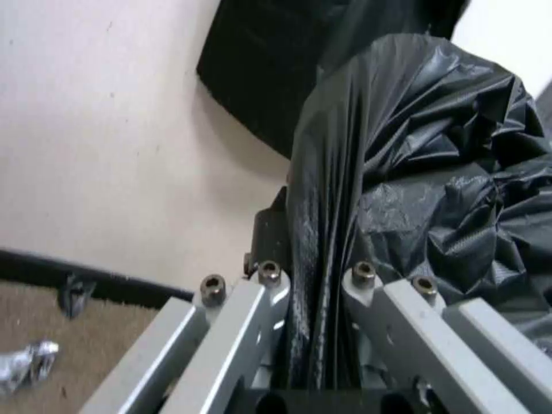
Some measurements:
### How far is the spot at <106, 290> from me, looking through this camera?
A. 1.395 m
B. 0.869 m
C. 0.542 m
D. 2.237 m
C

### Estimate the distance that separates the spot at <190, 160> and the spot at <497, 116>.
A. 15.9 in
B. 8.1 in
A

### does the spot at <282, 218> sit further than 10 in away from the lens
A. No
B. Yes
A

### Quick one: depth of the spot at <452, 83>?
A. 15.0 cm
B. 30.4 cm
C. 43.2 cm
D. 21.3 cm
A

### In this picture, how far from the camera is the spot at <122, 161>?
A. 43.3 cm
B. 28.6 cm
A

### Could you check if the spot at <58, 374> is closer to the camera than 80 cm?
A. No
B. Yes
B

